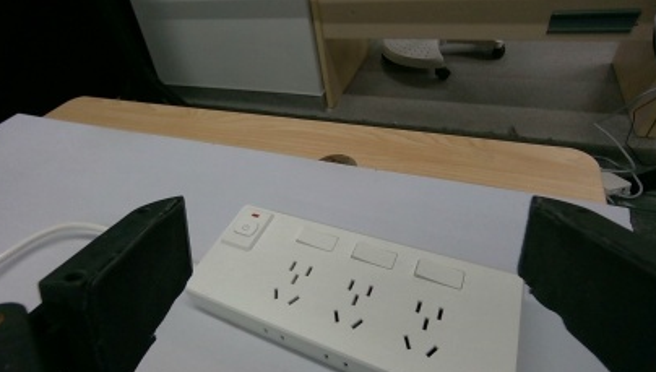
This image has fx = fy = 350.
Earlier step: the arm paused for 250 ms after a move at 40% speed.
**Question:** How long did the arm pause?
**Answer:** The arm paused for 250 ms.

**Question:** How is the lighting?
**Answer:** The lighting is rather dim, with the jaws and the upper left corner very dark.

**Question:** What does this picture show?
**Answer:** A white power strip lies on a pale surface between two dark gripper jaws, with a wooden edge, office furniture and a grey floor behind it.

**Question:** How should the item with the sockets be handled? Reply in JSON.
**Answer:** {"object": "white power strip", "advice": ["grip it by the sides of its casing", "keep anything metal or wet away from the socket slots", "avoid pulling on the cord"]}

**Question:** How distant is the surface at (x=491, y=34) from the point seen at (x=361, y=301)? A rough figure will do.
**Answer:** About 1.2 meters apart.

